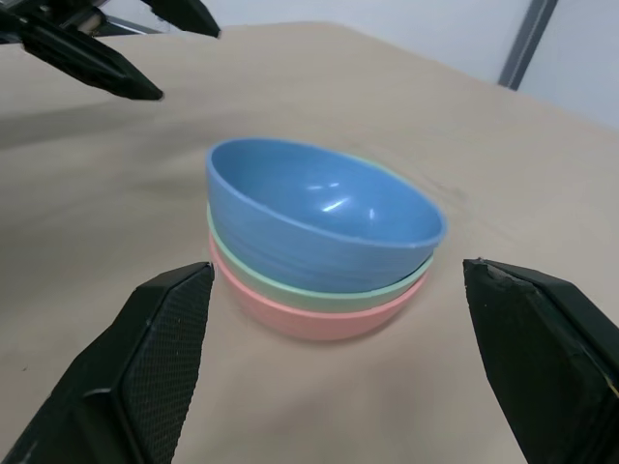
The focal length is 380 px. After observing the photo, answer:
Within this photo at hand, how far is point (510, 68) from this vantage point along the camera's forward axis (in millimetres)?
767

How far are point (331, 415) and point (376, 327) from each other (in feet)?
0.202

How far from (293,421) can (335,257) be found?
0.265ft

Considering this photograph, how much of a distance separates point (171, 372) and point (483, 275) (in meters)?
0.071

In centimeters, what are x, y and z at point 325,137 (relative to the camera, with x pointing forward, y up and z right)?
(40.8, 10.0, 2.3)

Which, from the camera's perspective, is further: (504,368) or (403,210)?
(403,210)

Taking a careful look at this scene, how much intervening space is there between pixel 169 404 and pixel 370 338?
0.165 m

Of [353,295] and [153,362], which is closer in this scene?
[153,362]

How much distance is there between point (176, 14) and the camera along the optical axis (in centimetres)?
23.4

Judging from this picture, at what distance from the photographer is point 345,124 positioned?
1.443 ft

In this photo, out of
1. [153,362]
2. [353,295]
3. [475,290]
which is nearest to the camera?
[153,362]

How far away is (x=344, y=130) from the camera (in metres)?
0.428

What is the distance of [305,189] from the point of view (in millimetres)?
265

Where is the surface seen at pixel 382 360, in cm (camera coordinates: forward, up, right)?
(21.0, -7.1, 4.3)

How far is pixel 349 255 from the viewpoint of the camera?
6.60 inches

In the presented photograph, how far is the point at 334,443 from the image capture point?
17.2 cm

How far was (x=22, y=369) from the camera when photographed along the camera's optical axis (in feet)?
0.607

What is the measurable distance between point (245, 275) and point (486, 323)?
0.125m

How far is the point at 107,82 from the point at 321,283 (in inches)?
7.44

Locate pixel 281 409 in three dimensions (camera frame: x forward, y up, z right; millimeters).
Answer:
(183, -86, -11)

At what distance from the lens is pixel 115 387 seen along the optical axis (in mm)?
56

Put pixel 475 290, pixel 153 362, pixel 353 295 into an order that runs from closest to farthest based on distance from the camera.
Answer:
1. pixel 153 362
2. pixel 475 290
3. pixel 353 295
